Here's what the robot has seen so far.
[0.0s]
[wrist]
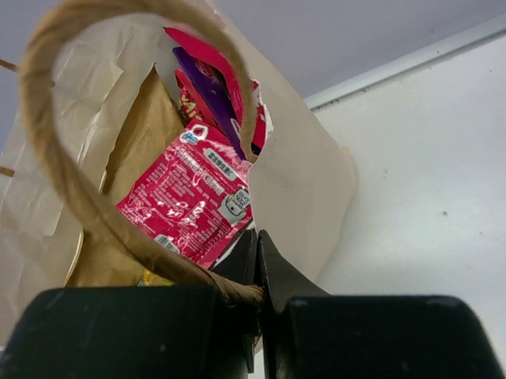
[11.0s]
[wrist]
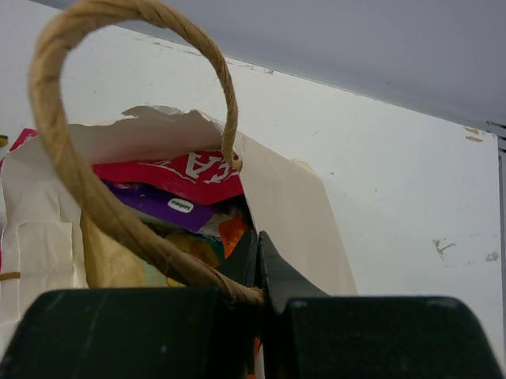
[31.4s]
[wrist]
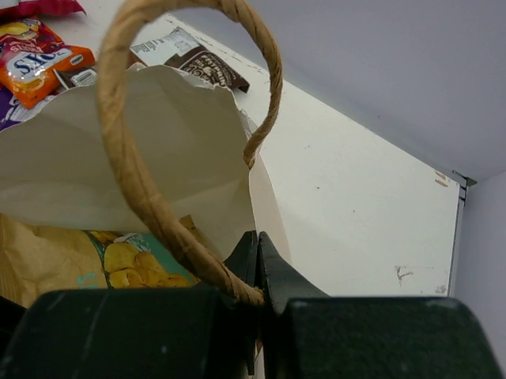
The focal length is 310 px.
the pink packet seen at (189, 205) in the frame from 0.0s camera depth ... 26.7 centimeters
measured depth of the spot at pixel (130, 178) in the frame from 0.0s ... 28.8 centimeters
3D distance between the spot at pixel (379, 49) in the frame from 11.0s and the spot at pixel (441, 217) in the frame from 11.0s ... 30.9 centimeters
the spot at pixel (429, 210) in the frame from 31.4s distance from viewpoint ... 59.9 centimeters
